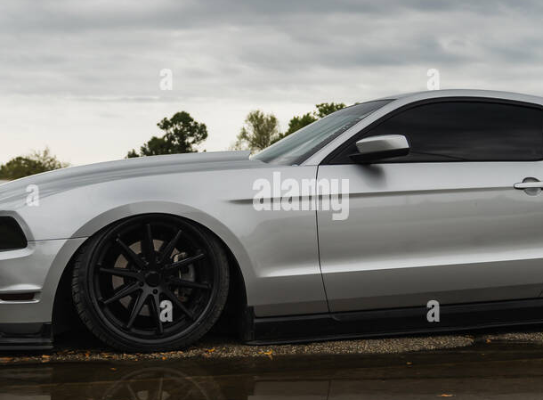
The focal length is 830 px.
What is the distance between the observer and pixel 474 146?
5.08 meters

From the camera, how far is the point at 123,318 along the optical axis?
464cm

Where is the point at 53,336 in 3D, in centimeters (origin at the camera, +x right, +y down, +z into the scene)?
(-119, 74, 455)

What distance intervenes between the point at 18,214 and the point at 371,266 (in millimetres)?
1956

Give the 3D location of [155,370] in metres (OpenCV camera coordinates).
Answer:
(-0.58, 0.85, 4.15)

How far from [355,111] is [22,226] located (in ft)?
7.06

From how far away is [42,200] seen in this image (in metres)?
4.53

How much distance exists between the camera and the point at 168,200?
4559mm

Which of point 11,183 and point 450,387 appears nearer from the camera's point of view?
point 450,387

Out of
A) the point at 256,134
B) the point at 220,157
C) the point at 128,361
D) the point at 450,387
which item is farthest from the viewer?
the point at 256,134

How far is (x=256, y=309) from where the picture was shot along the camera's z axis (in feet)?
15.3

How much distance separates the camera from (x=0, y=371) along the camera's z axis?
4259mm

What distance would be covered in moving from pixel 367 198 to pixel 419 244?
16.4 inches

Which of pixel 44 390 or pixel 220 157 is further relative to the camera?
pixel 220 157

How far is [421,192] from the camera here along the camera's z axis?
481cm

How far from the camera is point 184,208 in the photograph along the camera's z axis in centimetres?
456

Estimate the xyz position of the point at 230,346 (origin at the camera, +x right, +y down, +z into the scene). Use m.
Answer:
(-0.24, 0.85, 4.78)

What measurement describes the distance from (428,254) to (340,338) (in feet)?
2.37

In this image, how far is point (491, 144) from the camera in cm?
512

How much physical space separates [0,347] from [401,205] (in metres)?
2.34

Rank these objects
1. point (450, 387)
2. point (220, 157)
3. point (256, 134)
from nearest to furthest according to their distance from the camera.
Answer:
point (450, 387), point (220, 157), point (256, 134)

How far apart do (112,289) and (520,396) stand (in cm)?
231
